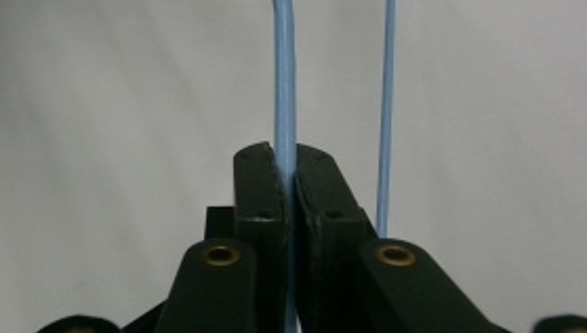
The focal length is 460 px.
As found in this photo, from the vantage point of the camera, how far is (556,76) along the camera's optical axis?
10.26 inches

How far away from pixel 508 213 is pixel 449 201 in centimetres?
2.7

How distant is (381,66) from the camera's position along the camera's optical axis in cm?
25.9

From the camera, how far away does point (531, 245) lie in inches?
8.72

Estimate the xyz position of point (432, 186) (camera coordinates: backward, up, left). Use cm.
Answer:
(-23.1, -0.9, -6.6)

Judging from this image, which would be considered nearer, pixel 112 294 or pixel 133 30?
pixel 112 294

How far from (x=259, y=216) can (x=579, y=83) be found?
246mm

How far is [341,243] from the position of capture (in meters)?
0.077

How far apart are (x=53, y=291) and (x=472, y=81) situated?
9.32 inches

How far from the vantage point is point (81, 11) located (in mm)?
265

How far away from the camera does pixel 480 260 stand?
21.7 cm

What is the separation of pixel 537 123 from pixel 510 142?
1.9cm

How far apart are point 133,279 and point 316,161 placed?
0.139 m

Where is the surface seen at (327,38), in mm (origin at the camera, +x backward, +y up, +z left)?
(-265, 73, -19)

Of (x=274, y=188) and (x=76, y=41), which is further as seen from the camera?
(x=76, y=41)

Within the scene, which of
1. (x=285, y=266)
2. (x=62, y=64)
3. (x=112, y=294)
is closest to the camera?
(x=285, y=266)

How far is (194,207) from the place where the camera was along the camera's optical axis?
0.219 m

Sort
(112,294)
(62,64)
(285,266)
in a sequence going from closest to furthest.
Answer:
(285,266), (112,294), (62,64)

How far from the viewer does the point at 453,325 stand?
0.058m

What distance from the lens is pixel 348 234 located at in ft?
0.253

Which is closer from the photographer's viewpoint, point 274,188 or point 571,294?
point 274,188

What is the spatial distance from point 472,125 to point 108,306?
0.652 feet

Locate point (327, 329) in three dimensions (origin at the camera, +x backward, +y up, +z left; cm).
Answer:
(-8.0, -2.8, -0.5)
